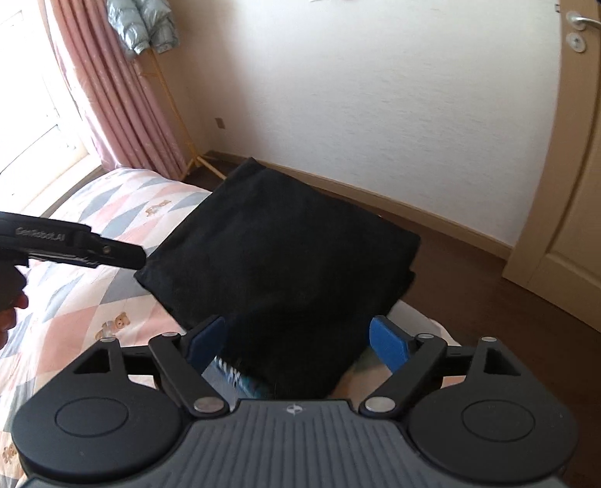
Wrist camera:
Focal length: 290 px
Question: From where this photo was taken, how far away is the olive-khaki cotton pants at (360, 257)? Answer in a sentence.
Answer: This photo doesn't show any olive-khaki cotton pants.

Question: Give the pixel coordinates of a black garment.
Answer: (279, 263)

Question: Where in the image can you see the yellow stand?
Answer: (190, 147)

